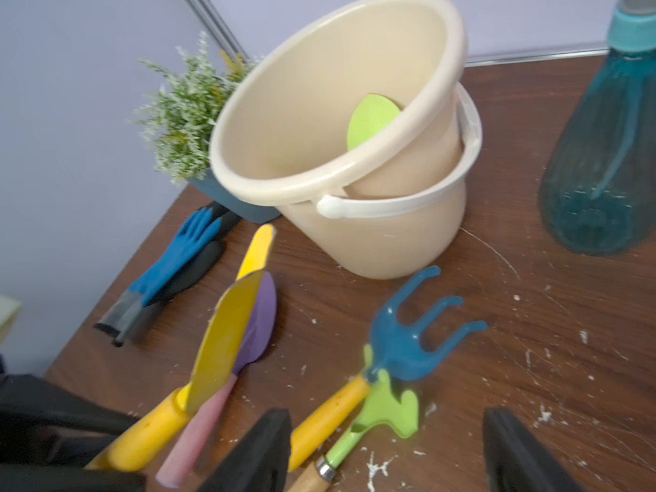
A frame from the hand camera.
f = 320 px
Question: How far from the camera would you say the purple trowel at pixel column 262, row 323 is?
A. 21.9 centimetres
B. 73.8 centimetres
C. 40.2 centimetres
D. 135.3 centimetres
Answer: C.

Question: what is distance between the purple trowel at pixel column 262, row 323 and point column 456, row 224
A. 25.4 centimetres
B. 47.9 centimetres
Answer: A.

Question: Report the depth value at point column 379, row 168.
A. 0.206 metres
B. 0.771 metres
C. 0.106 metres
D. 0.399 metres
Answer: A.

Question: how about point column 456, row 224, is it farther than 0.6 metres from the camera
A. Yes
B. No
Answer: B.

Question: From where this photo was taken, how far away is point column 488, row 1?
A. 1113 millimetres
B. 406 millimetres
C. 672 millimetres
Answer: B.

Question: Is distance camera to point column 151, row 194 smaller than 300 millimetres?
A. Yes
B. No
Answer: B.

